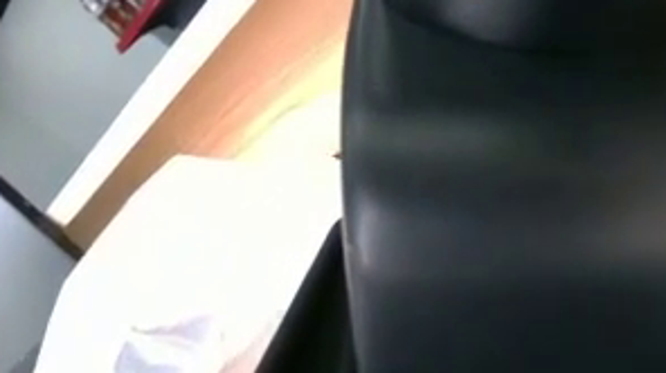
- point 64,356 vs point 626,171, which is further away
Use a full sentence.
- Of point 64,356 and point 626,171, the one sitting further away is point 64,356.
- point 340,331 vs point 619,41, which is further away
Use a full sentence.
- Of point 340,331 and point 619,41, the one sitting further away is point 340,331.
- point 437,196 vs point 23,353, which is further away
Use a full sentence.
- Of point 437,196 and point 23,353, the one sitting further away is point 23,353.
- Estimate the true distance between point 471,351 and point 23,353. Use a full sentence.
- Measured in 3D, the distance from point 471,351 to point 23,353 is 73.2 centimeters.
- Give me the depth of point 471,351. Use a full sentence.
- The distance between the lens and point 471,351 is 5.9 centimeters.
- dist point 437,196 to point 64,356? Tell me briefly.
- Straight-line distance, point 437,196 to point 64,356: 45.1 centimeters.
